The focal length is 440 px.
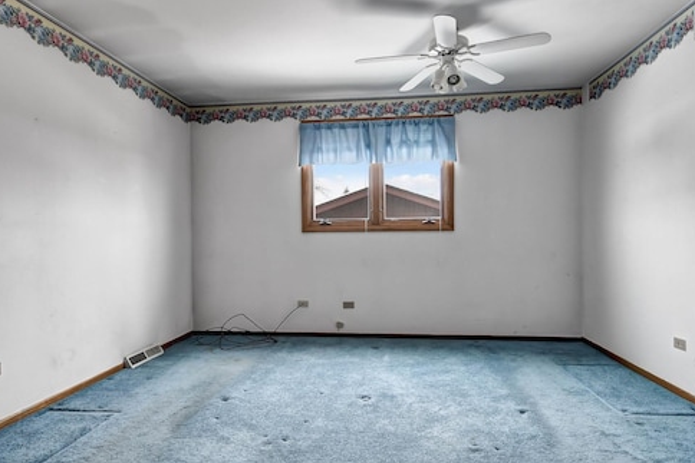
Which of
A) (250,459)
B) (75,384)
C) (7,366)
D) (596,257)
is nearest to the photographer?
(250,459)

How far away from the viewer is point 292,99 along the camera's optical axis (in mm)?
4847

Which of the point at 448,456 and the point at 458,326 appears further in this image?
the point at 458,326

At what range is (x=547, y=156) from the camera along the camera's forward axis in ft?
15.1

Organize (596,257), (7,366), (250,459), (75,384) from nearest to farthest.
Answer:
(250,459)
(7,366)
(75,384)
(596,257)

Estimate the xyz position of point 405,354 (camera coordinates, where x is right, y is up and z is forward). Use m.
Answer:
(0.54, -1.14, 4.13)

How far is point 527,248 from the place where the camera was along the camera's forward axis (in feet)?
15.2

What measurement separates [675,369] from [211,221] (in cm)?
441

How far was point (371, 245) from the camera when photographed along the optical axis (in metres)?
4.83

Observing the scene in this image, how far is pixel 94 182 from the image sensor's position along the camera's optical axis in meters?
3.44

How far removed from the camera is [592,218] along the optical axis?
4.35 metres

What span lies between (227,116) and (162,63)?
48.8 inches

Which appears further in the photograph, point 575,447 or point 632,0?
point 632,0

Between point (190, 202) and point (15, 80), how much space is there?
7.86ft

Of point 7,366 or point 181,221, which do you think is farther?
point 181,221

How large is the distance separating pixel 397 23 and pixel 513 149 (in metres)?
2.23

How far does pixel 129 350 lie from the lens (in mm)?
3860

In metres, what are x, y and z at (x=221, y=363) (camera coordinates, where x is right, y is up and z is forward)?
(-1.10, -1.16, 3.91)

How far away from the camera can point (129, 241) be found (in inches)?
154

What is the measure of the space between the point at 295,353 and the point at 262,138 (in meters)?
2.37

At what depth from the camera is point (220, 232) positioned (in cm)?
502

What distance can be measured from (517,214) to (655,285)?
5.03 ft

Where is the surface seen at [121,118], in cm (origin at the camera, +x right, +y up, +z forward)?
(-195, 98, 379)
